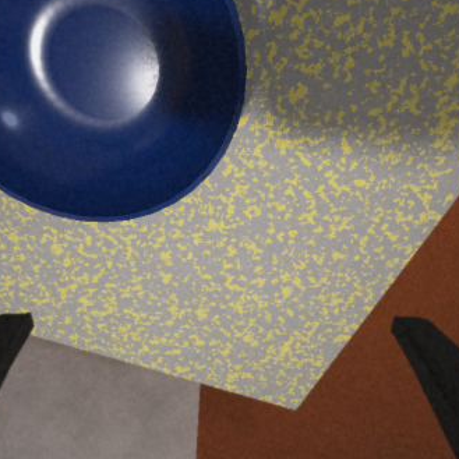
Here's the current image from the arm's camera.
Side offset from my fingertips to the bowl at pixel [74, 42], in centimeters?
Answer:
Left by 7.0 cm.
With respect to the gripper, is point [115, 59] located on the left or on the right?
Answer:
Left.
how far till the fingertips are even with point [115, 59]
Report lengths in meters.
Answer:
~0.131 m.
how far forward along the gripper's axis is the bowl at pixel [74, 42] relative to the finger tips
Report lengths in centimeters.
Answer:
~13.1 cm.
